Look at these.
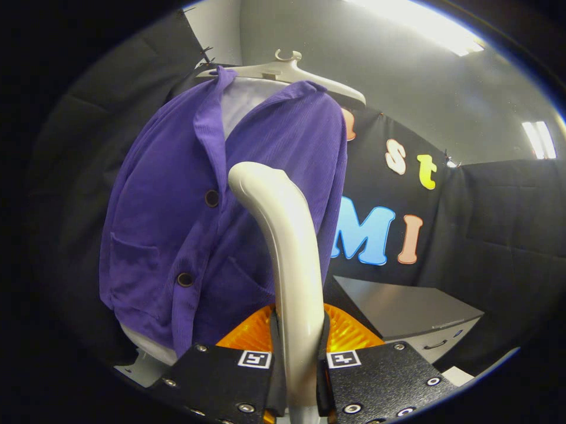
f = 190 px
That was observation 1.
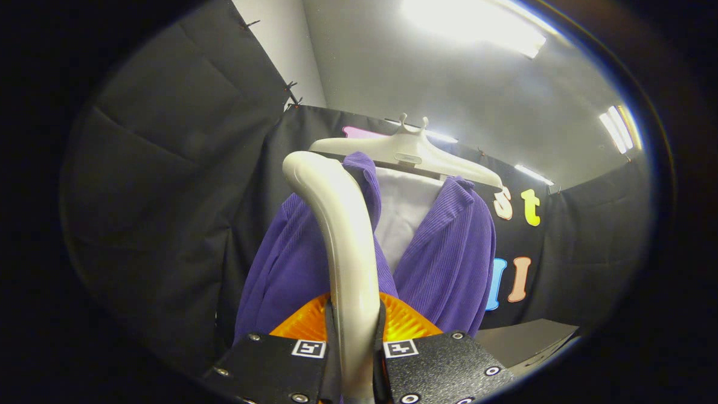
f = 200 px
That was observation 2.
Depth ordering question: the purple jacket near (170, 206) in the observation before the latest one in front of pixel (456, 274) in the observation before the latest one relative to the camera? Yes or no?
yes
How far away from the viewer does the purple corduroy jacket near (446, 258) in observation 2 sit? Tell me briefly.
23.5 centimetres.
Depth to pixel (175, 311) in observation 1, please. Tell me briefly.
18.6 centimetres or so.
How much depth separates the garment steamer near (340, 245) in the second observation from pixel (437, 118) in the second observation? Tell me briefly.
About 222.1 centimetres.
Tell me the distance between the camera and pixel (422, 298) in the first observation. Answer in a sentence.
Its depth is about 42.1 centimetres.
